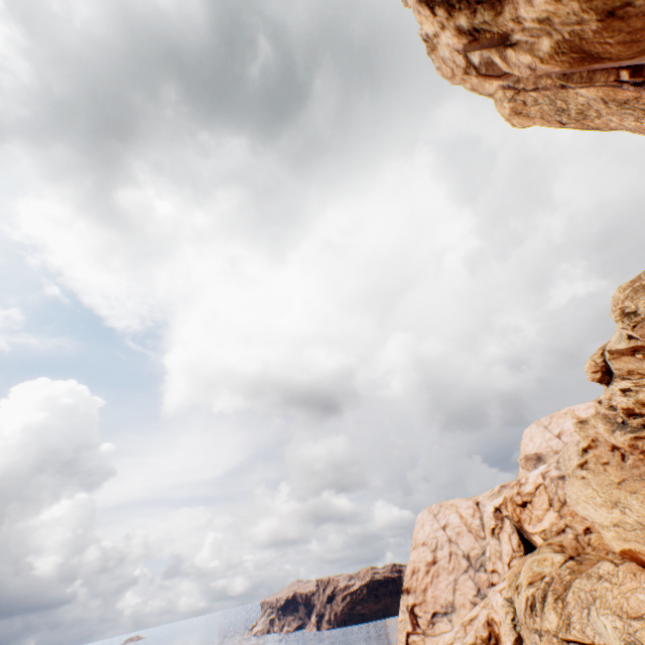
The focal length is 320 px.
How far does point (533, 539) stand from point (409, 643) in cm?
3945

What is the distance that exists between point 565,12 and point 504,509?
85475 millimetres

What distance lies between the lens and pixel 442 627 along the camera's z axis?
241 ft

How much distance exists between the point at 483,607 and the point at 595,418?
43.0 meters

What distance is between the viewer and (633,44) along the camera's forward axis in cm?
400

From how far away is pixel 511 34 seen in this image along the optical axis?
16.1ft

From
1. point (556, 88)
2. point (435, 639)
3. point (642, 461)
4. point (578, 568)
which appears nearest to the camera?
point (556, 88)

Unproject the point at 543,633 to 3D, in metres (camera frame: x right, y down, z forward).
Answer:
(25.62, 36.00, 37.34)

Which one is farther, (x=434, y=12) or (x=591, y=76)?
(x=591, y=76)

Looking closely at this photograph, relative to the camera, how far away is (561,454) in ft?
200

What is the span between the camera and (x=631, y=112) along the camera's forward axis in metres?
12.7

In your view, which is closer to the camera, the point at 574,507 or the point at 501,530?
the point at 574,507

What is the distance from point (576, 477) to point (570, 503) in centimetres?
375

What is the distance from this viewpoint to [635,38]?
3936 millimetres

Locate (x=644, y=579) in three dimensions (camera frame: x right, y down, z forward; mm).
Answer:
(34602, 27671, 34656)

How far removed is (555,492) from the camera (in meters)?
55.9

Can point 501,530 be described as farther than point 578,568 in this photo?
Yes

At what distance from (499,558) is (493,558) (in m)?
1.67

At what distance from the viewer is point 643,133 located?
516 inches

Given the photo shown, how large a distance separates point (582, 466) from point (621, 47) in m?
52.8

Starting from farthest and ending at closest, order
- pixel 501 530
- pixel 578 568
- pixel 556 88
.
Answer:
pixel 501 530 → pixel 578 568 → pixel 556 88

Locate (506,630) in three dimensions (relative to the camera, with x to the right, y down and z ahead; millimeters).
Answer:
(24470, 40962, 42906)

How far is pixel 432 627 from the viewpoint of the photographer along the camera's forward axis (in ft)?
245
